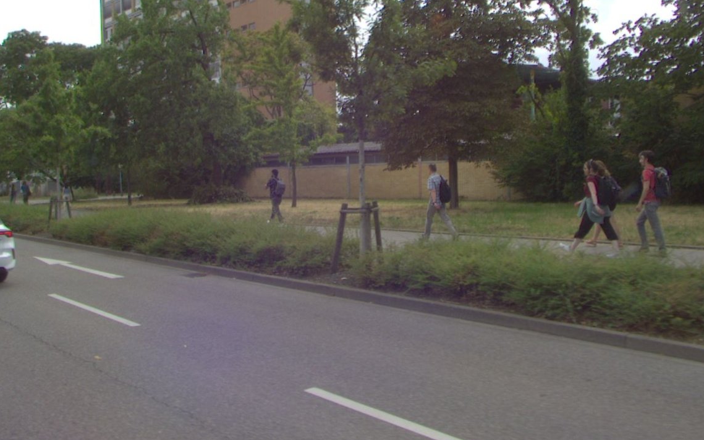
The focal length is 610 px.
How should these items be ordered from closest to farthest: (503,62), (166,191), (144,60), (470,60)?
(470,60) < (503,62) < (144,60) < (166,191)

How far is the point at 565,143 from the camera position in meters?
26.8

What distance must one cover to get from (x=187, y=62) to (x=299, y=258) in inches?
959

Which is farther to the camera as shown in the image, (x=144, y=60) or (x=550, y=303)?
(x=144, y=60)

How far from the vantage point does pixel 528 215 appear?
1961 cm

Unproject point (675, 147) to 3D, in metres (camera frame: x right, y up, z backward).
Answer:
(11.77, 2.58, -23.29)

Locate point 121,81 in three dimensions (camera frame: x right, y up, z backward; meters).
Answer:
(-11.65, 6.68, -29.41)

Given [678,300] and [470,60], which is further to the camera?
[470,60]

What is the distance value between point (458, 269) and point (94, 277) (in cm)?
661

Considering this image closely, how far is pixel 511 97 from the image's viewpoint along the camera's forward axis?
72.0ft

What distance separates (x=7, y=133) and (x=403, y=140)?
3052cm

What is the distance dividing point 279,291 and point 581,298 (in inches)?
172

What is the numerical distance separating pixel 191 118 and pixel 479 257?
25469mm

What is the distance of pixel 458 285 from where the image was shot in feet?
25.4

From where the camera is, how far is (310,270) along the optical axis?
1021 cm

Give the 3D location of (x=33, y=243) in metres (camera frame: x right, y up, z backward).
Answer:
(-9.58, -0.68, -17.49)

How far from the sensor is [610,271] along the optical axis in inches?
268

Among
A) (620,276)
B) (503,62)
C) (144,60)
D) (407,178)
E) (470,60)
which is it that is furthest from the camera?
(407,178)

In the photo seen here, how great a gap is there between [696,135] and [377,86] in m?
16.9

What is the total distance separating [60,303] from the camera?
814 centimetres

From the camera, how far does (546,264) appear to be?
7.29 meters

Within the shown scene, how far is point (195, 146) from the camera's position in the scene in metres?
30.3

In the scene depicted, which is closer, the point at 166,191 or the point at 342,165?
the point at 342,165
